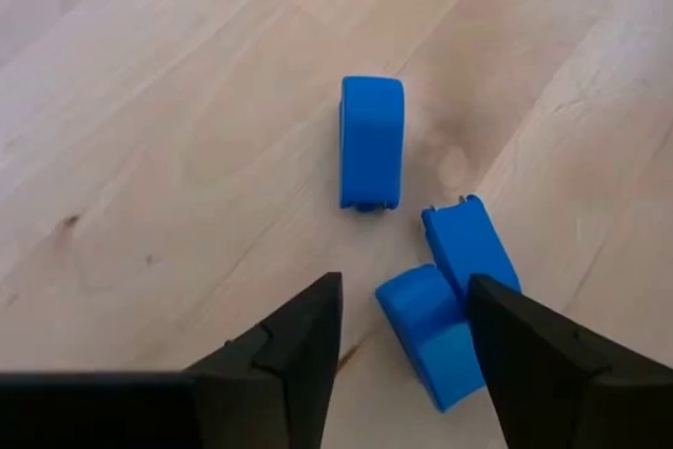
Seen from the wrist camera, the blue stapler at (x=443, y=293) is offset from the fingertips by 0.8 centimetres right.
